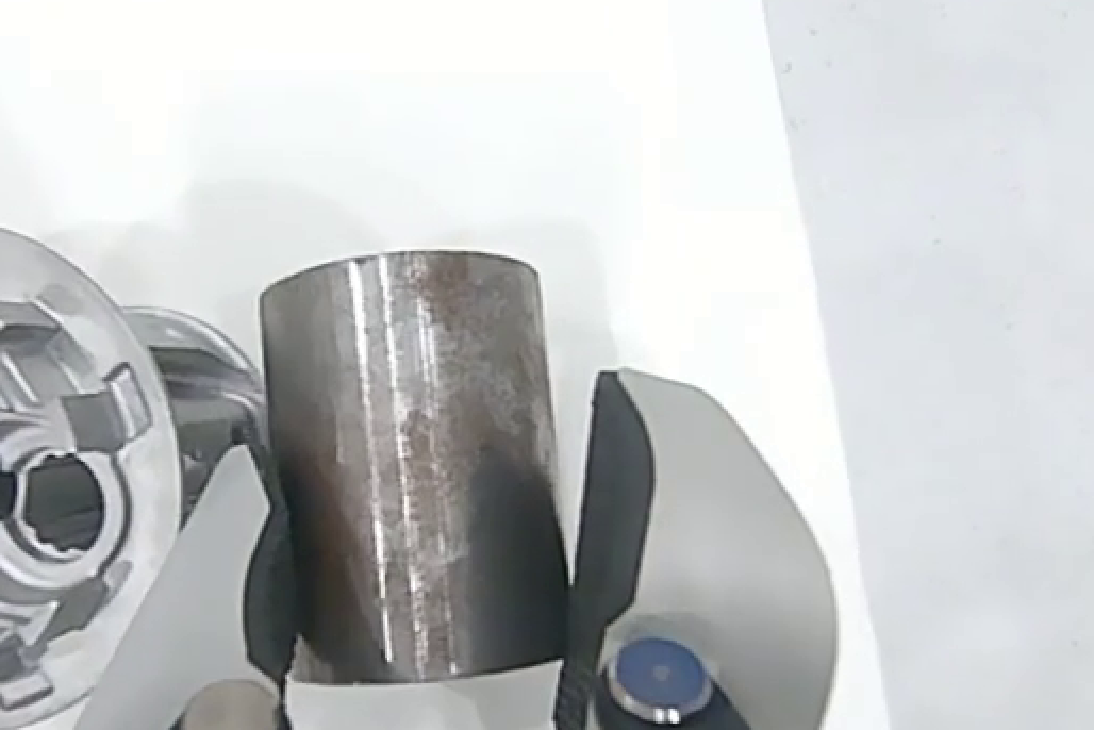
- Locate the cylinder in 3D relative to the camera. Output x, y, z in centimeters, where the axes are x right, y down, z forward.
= -0.7, -0.4, 10.6
